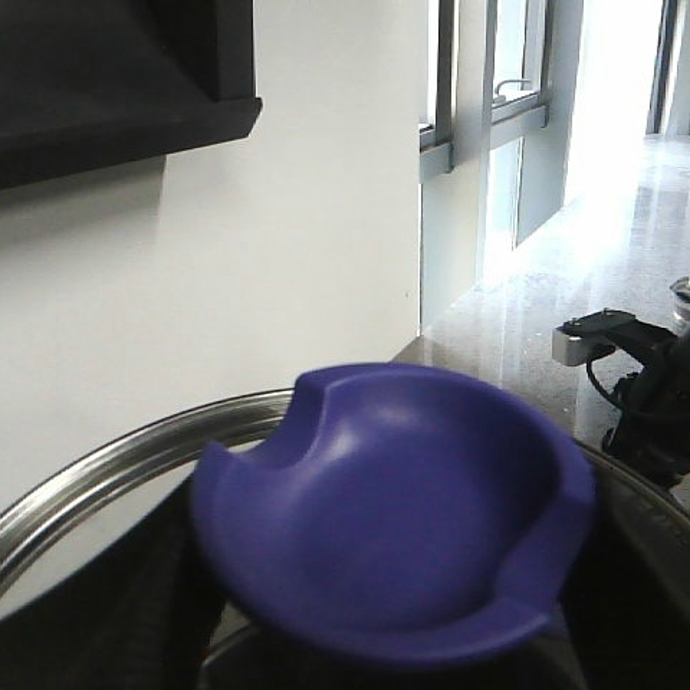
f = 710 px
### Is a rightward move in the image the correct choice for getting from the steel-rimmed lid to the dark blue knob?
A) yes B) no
A

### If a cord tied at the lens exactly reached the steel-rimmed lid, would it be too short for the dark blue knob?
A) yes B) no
B

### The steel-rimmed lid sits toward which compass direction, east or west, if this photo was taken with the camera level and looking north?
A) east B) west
B

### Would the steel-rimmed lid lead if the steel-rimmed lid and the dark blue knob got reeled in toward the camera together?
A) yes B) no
B

